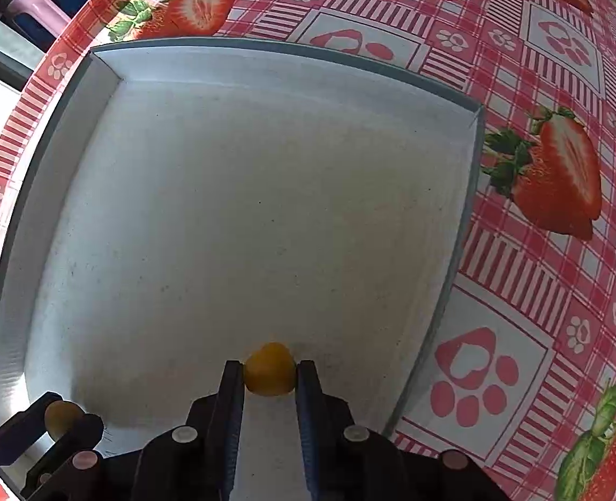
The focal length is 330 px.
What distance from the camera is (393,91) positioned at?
12.5cm

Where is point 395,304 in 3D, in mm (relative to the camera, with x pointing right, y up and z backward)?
(37, -22, -133)

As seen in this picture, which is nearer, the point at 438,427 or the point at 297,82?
the point at 438,427

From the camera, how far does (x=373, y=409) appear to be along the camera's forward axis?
12.6cm

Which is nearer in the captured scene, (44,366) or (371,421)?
(371,421)

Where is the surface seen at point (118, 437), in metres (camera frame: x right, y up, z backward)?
(-0.101, -0.099, -0.135)

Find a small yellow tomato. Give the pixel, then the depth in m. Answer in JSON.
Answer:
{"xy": [269, 369], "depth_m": 0.113}

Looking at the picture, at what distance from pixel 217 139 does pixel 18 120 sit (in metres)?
0.132

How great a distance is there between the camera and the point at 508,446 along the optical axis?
118 millimetres

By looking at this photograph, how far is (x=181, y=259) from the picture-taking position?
0.146 m

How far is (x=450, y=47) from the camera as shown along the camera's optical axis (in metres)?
0.156

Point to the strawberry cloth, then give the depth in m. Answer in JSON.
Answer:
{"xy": [538, 266], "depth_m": 0.131}

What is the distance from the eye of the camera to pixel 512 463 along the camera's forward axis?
4.54 inches

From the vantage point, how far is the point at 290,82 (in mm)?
147

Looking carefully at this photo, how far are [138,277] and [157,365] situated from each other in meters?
0.044

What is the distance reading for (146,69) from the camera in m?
0.159

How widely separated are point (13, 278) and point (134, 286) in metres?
0.080

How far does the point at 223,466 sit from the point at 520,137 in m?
0.192
